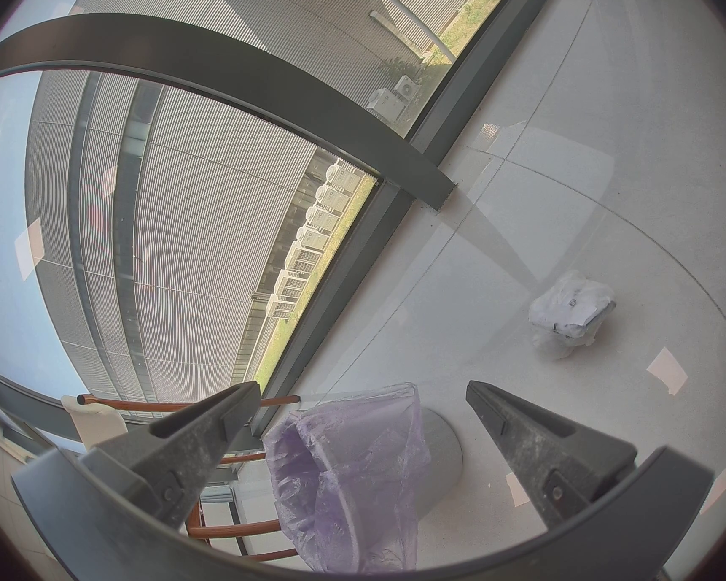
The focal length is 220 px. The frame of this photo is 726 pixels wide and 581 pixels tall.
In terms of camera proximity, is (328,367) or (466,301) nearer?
(466,301)

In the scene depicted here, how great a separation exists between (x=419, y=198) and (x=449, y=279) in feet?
0.513

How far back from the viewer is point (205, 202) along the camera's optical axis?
363mm

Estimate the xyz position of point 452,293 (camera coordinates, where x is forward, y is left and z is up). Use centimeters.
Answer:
(36.4, -15.5, -0.6)

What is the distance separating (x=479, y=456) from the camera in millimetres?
268

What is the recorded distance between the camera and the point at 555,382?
217mm

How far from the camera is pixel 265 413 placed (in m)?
0.921

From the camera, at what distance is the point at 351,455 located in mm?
197

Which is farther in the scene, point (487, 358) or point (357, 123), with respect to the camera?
point (487, 358)

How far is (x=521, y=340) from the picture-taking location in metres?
0.264

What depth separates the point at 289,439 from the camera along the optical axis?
0.866ft

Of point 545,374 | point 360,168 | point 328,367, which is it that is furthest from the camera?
point 328,367

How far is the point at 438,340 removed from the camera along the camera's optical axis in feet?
1.219

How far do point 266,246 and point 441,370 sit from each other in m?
0.462

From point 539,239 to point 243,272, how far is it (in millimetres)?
615

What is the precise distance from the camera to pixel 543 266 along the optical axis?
0.826 feet

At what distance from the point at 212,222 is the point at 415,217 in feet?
1.445

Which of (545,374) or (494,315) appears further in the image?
(494,315)

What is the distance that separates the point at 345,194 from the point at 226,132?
0.280 meters

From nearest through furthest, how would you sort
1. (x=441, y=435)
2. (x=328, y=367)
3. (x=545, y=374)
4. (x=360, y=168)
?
(x=545, y=374), (x=441, y=435), (x=360, y=168), (x=328, y=367)

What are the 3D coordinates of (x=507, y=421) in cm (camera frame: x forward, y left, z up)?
(6.2, -5.1, -4.7)

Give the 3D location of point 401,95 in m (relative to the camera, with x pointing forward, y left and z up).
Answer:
(0.361, -0.083, 0.413)

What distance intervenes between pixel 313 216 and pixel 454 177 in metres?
0.322
